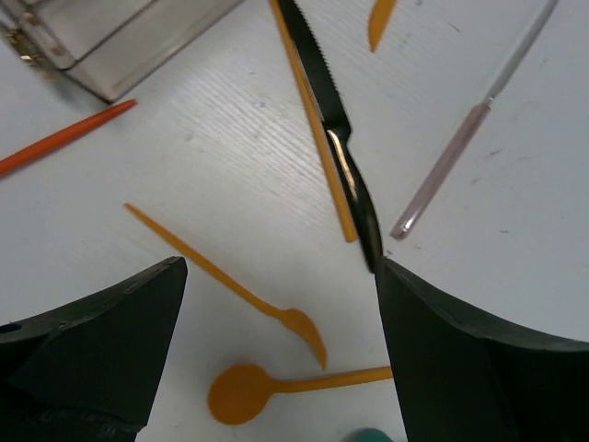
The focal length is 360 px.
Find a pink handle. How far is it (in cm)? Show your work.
Location: (475, 119)
Opposite edges: (396, 238), (485, 103)
Apparent size = √((485 - 396)² + (238 - 103)²) = 162 px
Physical size ≈ 12.1 cm
Depth = focal length · physical size / apparent size = 360 · 12.1 / 162 = 26.9 cm
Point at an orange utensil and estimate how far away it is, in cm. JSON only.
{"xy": [66, 135], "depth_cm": 23.7}
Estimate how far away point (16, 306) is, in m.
0.241
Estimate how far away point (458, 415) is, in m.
0.077
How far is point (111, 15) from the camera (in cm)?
18.8
